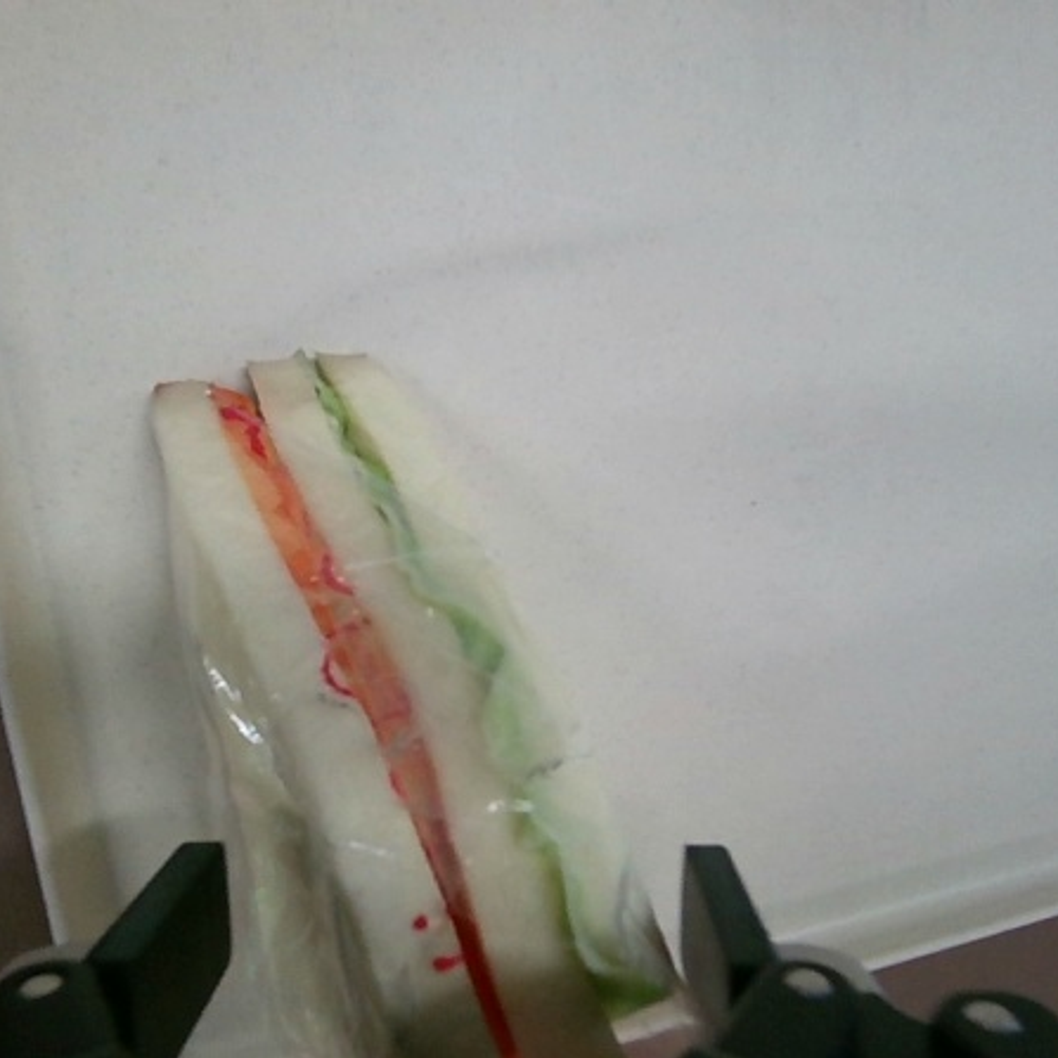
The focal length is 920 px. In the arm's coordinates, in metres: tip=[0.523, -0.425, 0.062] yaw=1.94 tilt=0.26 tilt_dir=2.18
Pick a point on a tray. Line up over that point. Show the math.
Tray: at (831, 353)
Where the gripper would land: (461, 874)
Gap right in the picture ~ 0.108 m
Gap up in the picture ~ 0.101 m
Picture right, in the arm's axes = (cos(yaw), sin(yaw)) = (cos(1.94), sin(1.94)) = (-0.361, 0.933)
Picture up, in the arm's axes = (-sin(yaw), cos(yaw)) = (-0.933, -0.361)
Move = gap right * picture right + gap up * picture up = 0.108 * (-0.361, 0.933) + 0.101 * (-0.933, -0.361) = (-0.133, 0.064) m
New position = tip + move = (0.523, -0.425) + (-0.133, 0.064) = (0.390, -0.361) m
Distance to move = sqrt((-0.133)**2 + 0.064**2) = 0.148 m
Lined up already (within 0.02 m)? 0.148 >= 0.02, so no
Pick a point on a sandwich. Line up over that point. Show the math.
Sandwich: at (394, 758)
Where the gripper would land: (461, 874)
Gap right in the picture ~ -0.013 m
Gap up in the picture ~ 0.028 m
Picture right, in the arm's axes = (cos(yaw), sin(yaw)) = (cos(1.94), sin(1.94)) = (-0.361, 0.933)
Picture up, in the arm's axes = (-sin(yaw), cos(yaw)) = (-0.933, -0.361)
Move = gap right * picture right + gap up * picture up = -0.013 * (-0.361, 0.933) + 0.028 * (-0.933, -0.361) = (-0.021, -0.022) m
New position = tip + move = (0.523, -0.425) + (-0.021, -0.022) = (0.502, -0.447) m
Distance to move = sqrt((-0.021)**2 + (-0.022)**2) = 0.030 m
Lined up already (within 0.02 m)? 0.030 >= 0.02, so no
